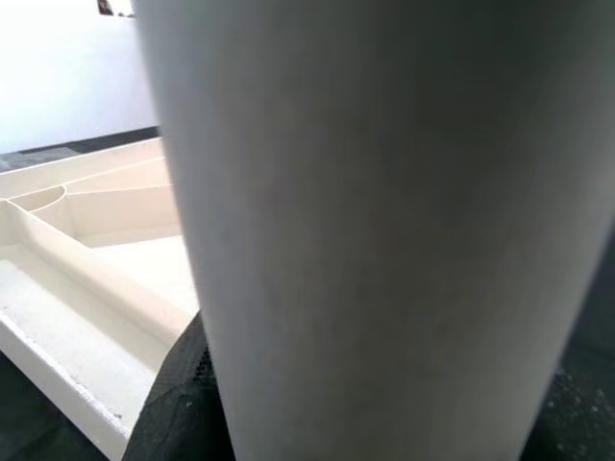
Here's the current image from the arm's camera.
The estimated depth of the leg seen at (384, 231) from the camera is 49 millimetres.
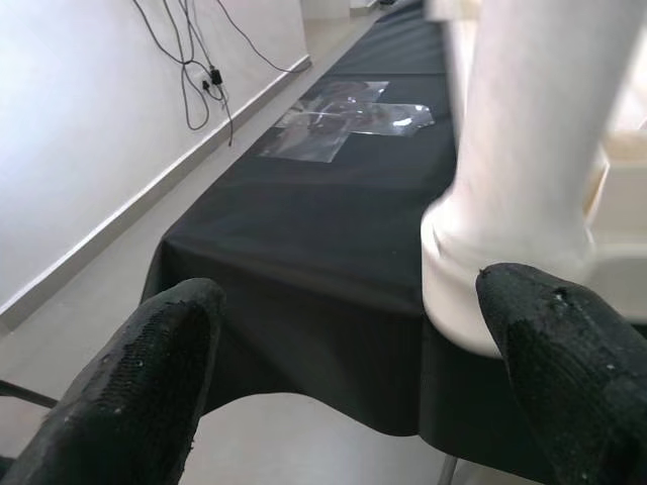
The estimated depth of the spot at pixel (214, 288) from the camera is 95 millimetres.
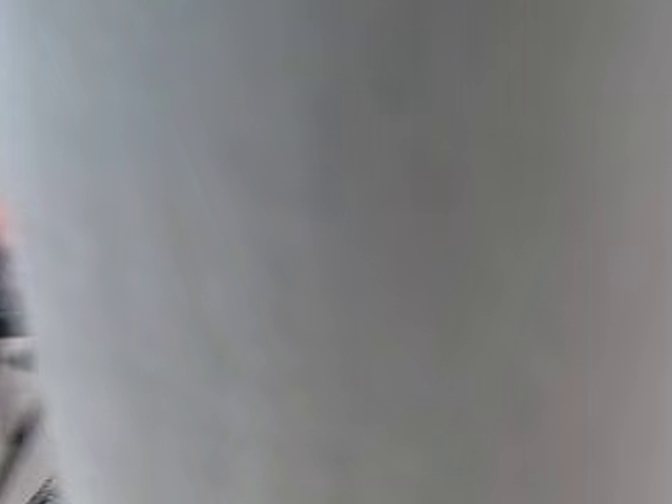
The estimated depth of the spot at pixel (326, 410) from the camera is 53 millimetres.
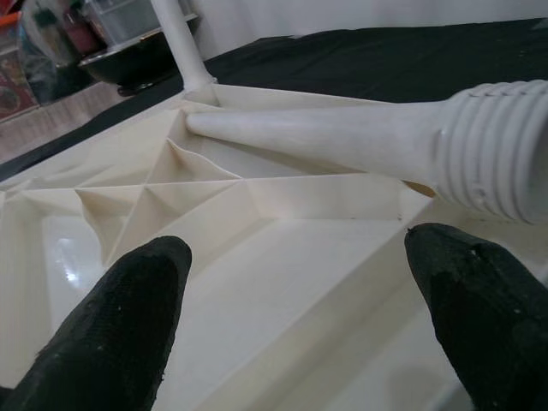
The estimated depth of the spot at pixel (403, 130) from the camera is 153 millimetres.
